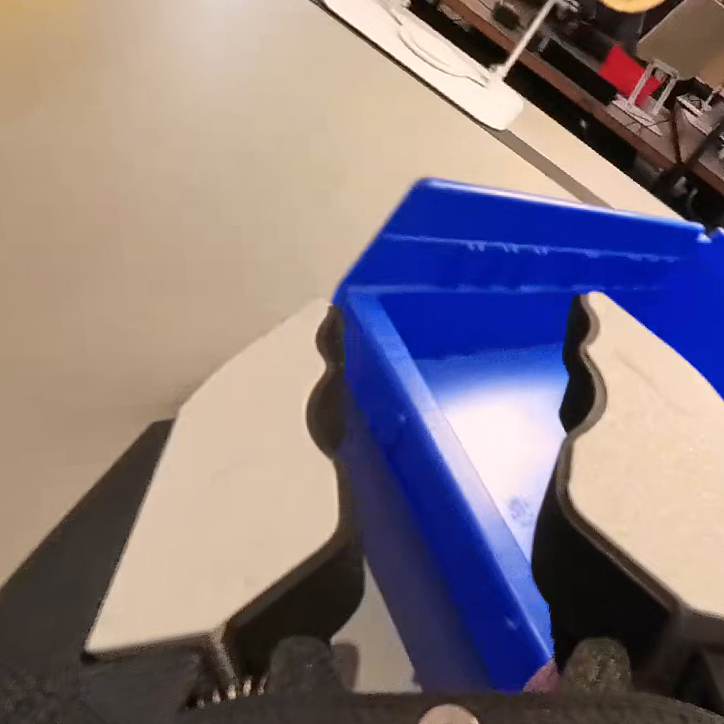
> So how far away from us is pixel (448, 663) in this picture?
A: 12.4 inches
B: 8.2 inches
B
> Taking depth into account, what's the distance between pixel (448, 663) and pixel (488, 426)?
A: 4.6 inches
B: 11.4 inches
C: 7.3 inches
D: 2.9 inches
A
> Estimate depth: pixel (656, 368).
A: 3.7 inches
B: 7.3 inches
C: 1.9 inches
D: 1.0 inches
A
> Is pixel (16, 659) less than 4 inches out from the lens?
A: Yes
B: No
A
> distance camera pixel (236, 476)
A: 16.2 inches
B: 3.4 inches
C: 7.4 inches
B
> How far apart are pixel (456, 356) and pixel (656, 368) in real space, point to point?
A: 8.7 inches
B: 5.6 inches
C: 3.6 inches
A
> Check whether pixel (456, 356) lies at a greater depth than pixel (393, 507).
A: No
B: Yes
B
